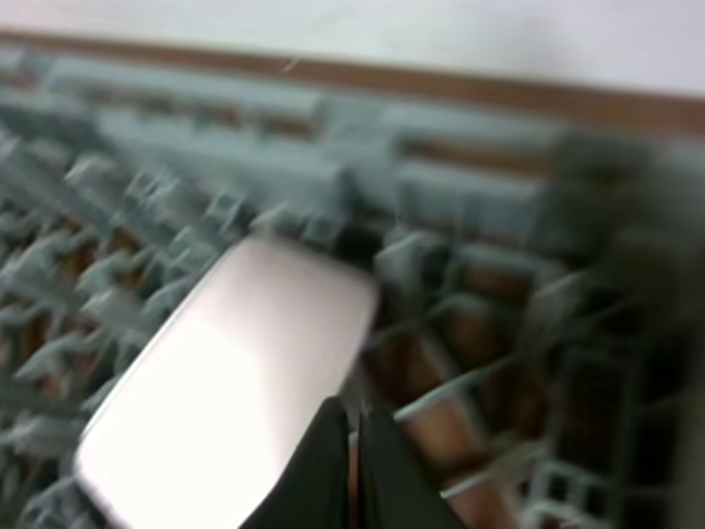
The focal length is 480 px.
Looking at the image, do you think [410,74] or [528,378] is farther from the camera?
[410,74]

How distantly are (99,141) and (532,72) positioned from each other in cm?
28.3

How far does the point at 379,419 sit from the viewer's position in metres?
0.080

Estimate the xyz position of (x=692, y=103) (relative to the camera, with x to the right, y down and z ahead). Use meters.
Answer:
(0.199, -0.094, 0.280)

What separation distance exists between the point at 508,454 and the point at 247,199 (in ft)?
0.658

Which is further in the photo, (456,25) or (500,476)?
(456,25)

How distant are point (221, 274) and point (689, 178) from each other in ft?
0.542

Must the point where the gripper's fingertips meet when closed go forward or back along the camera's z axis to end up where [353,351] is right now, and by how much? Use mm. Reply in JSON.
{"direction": "forward", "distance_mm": 56}

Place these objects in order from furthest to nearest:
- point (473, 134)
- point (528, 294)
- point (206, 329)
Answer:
1. point (528, 294)
2. point (473, 134)
3. point (206, 329)

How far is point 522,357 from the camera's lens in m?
0.225

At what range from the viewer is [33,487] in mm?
240

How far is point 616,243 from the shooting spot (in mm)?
209

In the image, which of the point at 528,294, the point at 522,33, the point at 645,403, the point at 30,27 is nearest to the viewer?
the point at 645,403

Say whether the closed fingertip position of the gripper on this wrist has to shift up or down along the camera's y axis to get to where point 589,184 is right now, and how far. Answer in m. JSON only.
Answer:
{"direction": "up", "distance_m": 0.065}

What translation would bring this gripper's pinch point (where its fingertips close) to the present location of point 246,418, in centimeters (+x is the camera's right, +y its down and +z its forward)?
(-3.0, 1.2, 4.9)

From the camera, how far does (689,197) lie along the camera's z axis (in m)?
0.170

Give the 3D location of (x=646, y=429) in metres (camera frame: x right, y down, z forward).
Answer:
(0.122, 0.068, 0.198)

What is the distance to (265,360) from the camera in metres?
0.150

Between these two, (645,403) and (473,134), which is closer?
(473,134)

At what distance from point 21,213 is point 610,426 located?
1.242 feet

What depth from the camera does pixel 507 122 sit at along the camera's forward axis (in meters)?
0.177

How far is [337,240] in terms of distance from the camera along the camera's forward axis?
27.2 cm

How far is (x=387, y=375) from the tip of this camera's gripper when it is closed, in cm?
14.7

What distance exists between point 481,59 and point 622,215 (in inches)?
6.37

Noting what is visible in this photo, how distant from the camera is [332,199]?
0.257 m

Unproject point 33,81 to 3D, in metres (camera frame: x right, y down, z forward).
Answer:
(-0.189, -0.108, 0.275)

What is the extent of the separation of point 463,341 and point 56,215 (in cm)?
28.1
